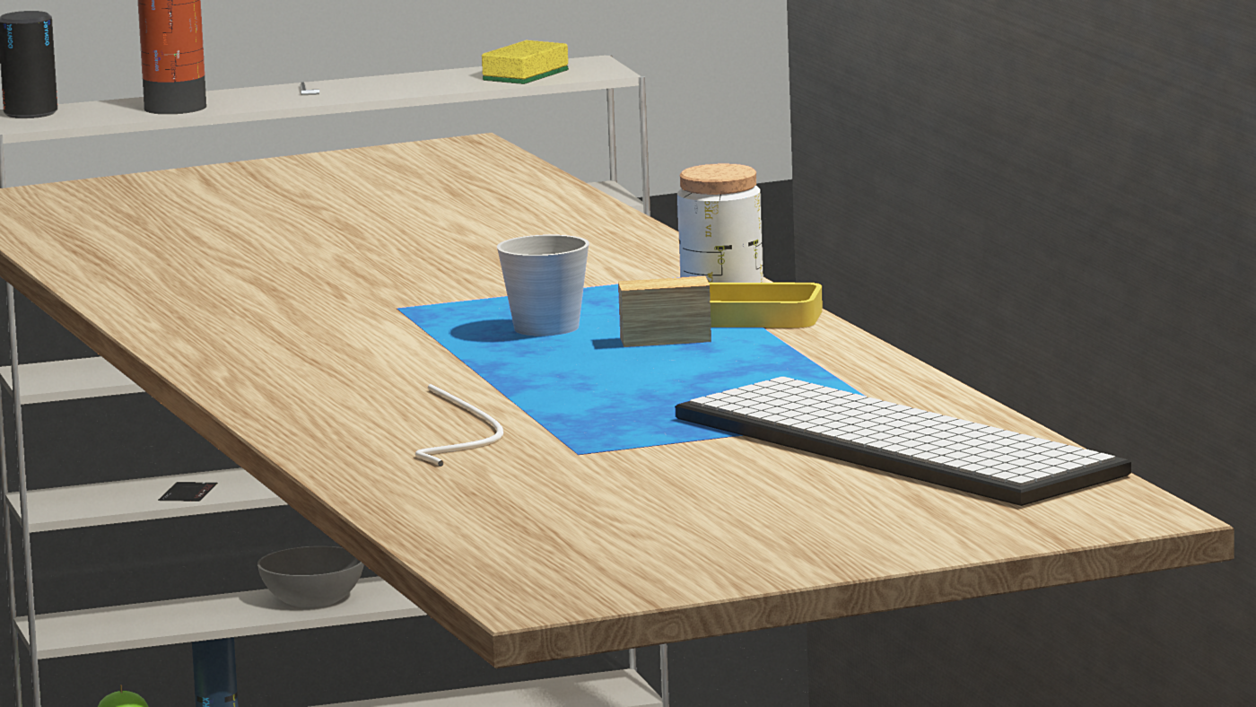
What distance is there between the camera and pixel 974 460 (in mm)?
4744

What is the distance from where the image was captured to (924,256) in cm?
605.2

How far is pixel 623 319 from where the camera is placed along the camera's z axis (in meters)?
5.241

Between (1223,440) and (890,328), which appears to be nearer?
(1223,440)

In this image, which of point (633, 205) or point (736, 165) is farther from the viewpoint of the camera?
point (633, 205)

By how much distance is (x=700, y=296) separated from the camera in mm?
5242

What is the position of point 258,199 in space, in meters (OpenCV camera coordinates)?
(-0.389, -0.162, 5.940)

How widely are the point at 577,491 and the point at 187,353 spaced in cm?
65.2

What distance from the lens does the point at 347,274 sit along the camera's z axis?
5583mm

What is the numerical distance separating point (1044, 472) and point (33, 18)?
2.421m

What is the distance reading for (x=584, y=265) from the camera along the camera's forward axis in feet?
17.402

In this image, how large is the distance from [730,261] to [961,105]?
23.87 inches

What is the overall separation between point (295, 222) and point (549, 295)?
61.0cm

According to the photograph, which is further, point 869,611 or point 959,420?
point 959,420

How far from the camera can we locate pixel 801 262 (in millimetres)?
6391

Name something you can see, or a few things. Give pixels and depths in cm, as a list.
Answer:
- jar (719, 223): 537.6 cm

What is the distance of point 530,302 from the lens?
529.1cm

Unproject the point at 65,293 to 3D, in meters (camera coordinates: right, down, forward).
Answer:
(-0.553, -0.059, 5.550)
